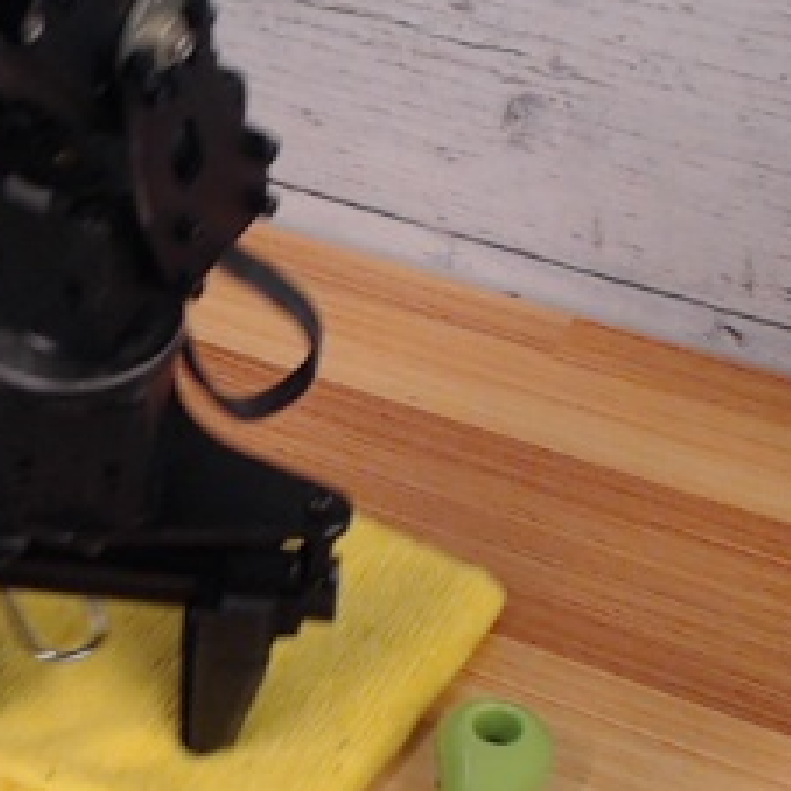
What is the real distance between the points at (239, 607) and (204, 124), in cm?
10.5
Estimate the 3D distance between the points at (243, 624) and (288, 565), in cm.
1.6
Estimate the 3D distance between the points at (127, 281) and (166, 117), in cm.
3.8
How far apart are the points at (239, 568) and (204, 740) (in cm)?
4.8
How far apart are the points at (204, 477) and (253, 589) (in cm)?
2.4
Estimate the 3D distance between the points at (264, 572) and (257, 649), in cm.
1.6
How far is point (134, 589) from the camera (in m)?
0.425
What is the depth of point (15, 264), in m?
0.362
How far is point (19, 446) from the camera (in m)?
0.391
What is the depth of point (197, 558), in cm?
42.2
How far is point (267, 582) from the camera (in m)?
0.412
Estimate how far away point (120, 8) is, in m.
0.313
